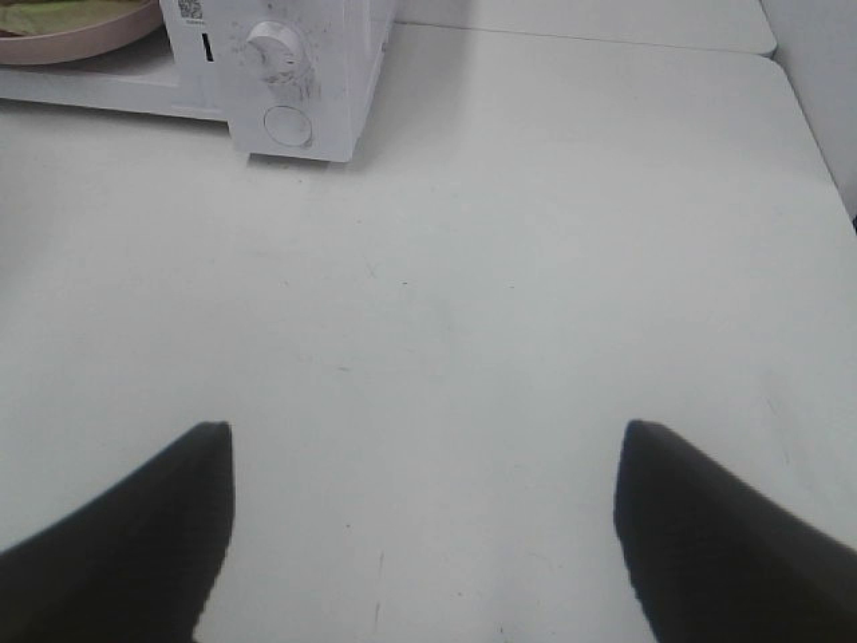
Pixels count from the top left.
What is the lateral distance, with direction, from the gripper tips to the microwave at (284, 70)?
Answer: 3.4 inches left
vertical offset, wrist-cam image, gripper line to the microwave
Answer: 2.1 inches up
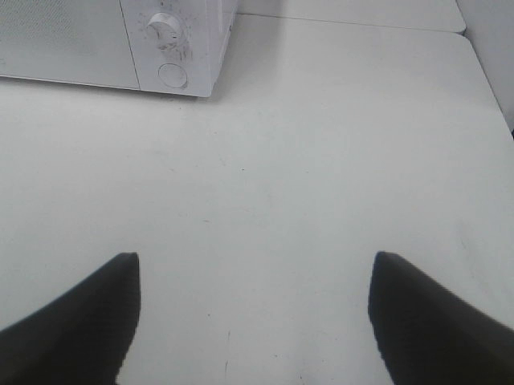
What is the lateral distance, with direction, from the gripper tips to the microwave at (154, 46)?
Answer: 4.3 inches left
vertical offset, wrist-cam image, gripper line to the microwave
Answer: 1.9 inches up
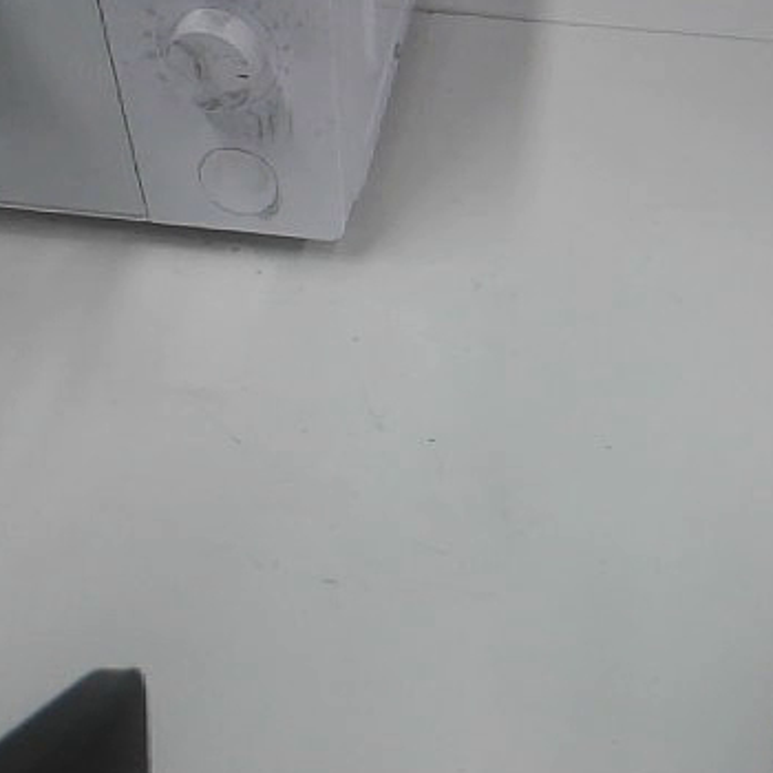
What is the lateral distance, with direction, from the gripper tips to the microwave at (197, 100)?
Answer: 4.0 inches left
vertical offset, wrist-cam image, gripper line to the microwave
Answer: 1.9 inches up
